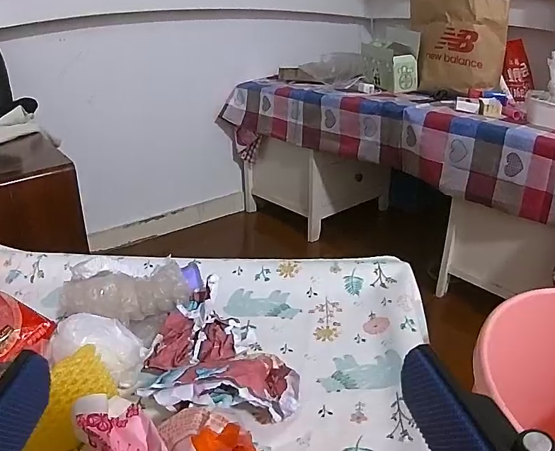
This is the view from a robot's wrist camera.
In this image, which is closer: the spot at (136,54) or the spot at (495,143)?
The spot at (495,143)
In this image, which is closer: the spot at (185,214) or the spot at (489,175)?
The spot at (489,175)
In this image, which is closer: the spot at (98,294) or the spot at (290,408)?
The spot at (290,408)
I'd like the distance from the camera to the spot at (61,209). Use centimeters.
58 centimetres
